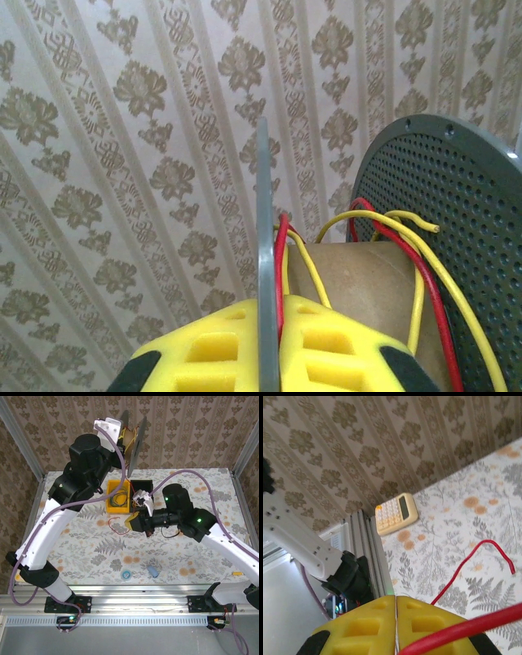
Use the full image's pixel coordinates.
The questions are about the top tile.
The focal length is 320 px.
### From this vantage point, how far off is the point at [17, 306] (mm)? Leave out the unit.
496

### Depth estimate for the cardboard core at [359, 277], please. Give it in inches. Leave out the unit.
4.8

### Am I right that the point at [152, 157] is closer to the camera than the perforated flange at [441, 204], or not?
No

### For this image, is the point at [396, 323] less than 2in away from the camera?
No

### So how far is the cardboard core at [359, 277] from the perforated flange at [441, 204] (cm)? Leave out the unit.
4.0

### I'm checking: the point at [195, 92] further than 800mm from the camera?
No

